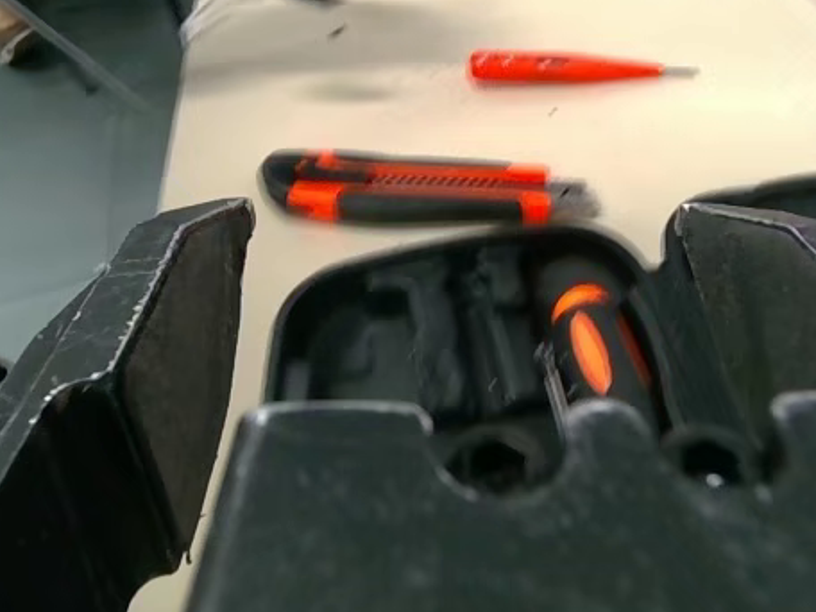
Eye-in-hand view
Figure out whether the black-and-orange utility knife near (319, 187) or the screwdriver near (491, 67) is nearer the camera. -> The black-and-orange utility knife.
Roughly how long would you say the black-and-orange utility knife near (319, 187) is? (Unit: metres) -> 0.16 metres.
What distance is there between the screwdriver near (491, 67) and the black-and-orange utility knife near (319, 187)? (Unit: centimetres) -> 12 centimetres.
